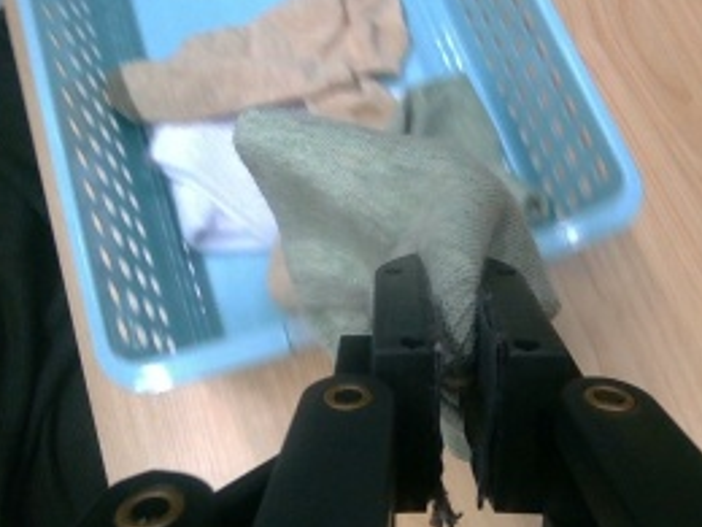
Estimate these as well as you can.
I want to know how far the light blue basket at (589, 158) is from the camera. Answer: 23.9 centimetres
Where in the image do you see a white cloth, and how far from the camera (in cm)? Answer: (198, 185), 29.5 centimetres
